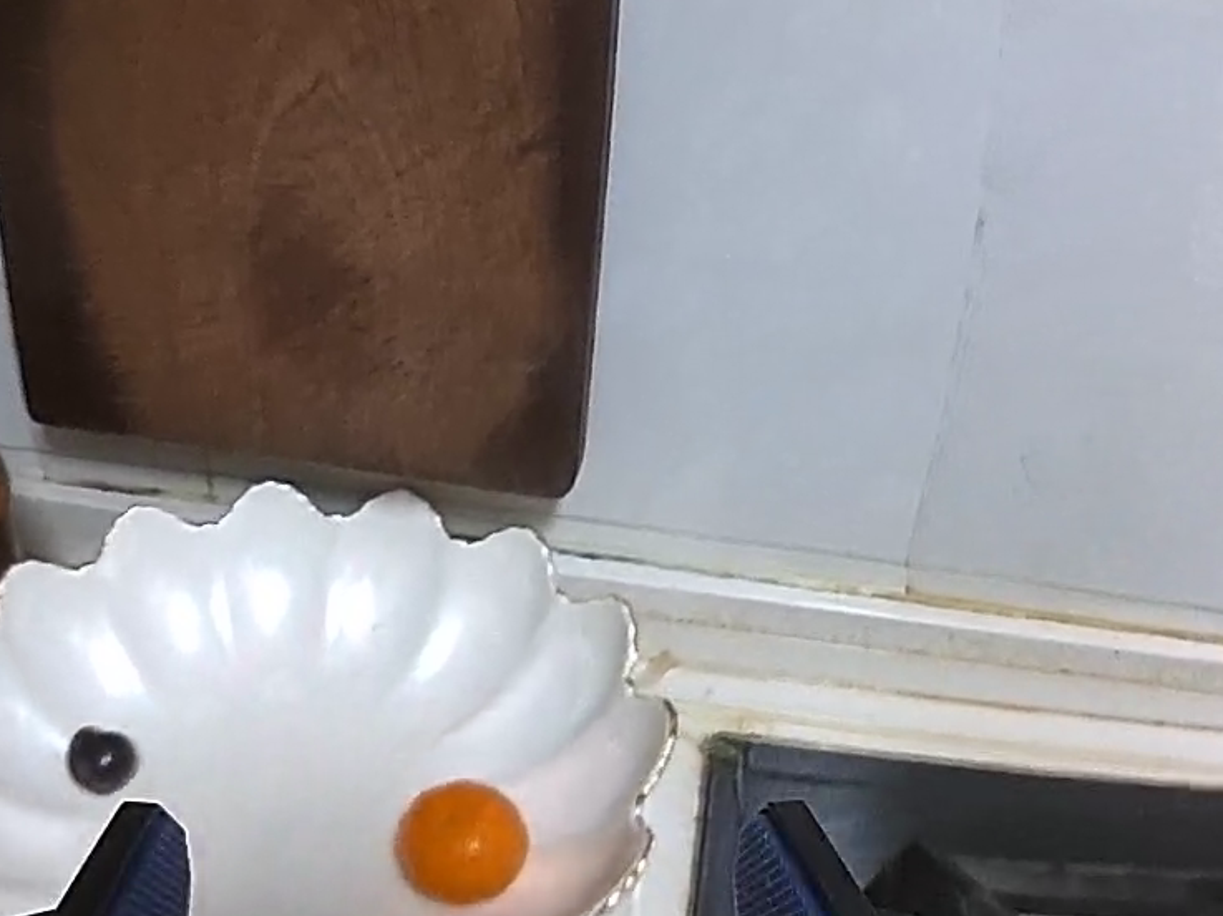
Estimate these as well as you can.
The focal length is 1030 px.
distance from the white scalloped bowl at pixel (294, 667) to the orange fruit at pixel (460, 847) is roughly 5.7 inches
The breadth of the orange fruit at pixel (460, 847) is about 1.8 inches.
Seen from the camera, the orange fruit at pixel (460, 847) lies at a depth of 13.3 inches.
